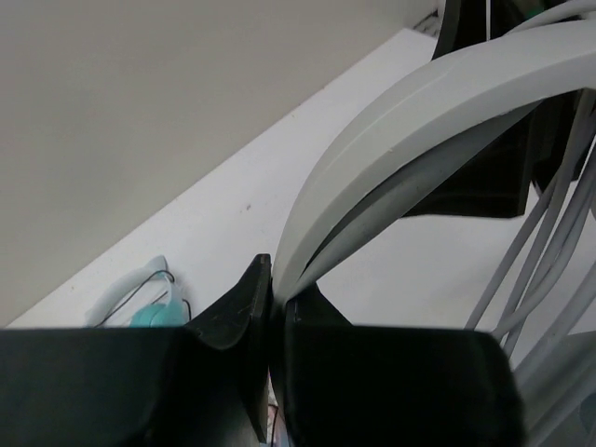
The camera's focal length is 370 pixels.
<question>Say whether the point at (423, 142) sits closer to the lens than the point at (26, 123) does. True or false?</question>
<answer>True.</answer>
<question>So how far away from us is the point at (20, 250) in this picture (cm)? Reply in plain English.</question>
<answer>The z-distance from the camera to the point at (20, 250) is 62.3 cm.</answer>
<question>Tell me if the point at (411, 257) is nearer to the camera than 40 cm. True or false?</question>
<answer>False.</answer>
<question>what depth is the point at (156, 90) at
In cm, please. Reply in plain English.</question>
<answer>The point at (156, 90) is at a depth of 58.9 cm.</answer>
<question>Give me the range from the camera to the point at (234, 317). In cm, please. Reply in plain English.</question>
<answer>The point at (234, 317) appears at a camera distance of 8.6 cm.</answer>
